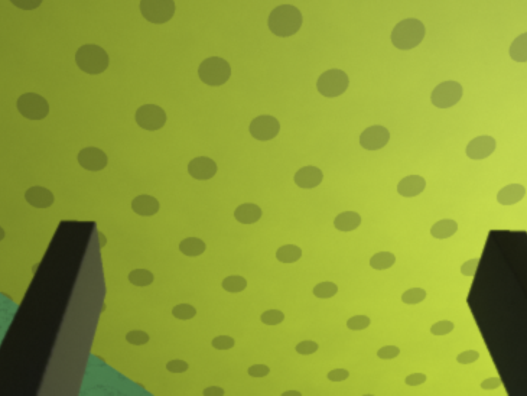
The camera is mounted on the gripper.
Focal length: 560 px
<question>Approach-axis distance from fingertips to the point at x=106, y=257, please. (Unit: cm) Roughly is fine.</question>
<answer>about 28 centimeters</answer>
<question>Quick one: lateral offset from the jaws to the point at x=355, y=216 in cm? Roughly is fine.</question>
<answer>9 centimeters to the right</answer>
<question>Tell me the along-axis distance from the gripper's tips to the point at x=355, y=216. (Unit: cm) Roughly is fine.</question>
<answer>about 29 centimeters</answer>
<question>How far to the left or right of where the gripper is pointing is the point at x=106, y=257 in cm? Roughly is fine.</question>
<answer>12 centimeters to the left</answer>
